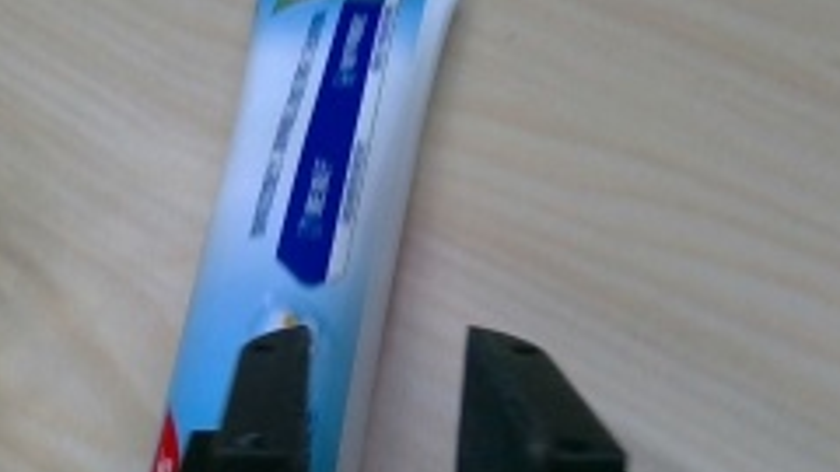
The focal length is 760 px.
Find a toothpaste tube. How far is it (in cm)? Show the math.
Pixel: (351, 29)
Edges: (199, 281), (384, 319)
Size in pixels = √((384 - 199)² + (319 - 281)²) = 189 px
Real size ≈ 4.4 cm
Depth = focal length × real size / size in pixels = 760 × 4.4 / 189 = 17.7 cm
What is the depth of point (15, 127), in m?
0.208
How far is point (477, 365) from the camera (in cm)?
9.5
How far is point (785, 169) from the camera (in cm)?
19.3
